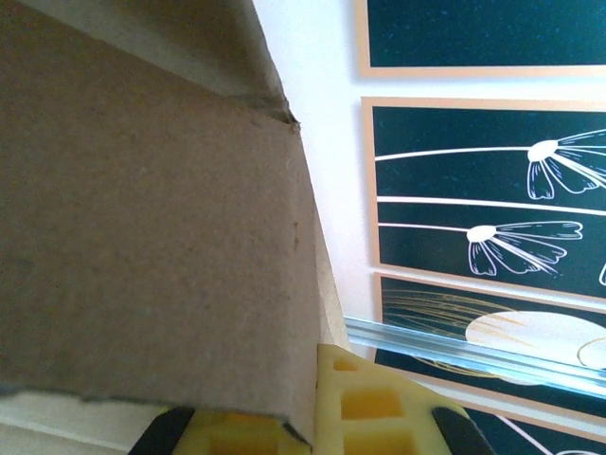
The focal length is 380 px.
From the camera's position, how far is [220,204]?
64mm

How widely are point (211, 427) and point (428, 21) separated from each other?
1.090 ft

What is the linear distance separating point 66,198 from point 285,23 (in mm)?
333

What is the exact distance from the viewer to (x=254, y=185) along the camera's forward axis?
0.071m

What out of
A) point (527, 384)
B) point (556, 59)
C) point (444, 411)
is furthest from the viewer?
point (527, 384)

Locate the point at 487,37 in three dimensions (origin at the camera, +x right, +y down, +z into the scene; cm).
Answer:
(14.8, -15.3, 29.6)

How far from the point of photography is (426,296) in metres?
0.663

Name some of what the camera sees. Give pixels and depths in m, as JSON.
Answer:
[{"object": "aluminium rail", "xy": [473, 346], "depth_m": 0.764}]

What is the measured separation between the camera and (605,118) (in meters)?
0.320

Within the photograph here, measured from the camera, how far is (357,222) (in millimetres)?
543

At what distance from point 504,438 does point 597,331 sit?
0.265 m

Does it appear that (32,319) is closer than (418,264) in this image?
Yes

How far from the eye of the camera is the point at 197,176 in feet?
0.214

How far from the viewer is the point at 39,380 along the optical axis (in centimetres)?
3.9

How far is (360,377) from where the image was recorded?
0.074m

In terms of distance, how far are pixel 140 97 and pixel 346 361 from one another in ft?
0.222

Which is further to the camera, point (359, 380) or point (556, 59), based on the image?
point (556, 59)

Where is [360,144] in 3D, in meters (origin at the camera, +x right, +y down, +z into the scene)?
(0.067, -0.096, 0.423)
